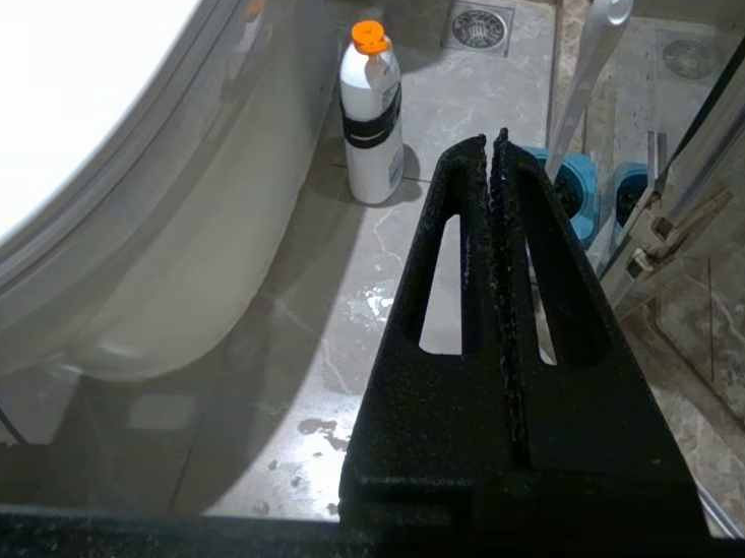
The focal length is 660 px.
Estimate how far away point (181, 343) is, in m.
0.642
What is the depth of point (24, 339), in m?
0.366
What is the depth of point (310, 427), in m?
0.647
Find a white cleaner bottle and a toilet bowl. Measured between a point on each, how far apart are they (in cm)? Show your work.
White cleaner bottle: pixel (371, 72), depth ~ 59.6 cm
Toilet bowl: pixel (50, 37), depth ~ 34.2 cm
Gap across the image ~ 15.1 cm
Depth gap = 59.6 - 34.2 = 25.4 cm
Distance = sqrt(gap across the image**2 + depth gap**2) = sqrt(15.1**2 + 25.4**2) = 29.5 cm
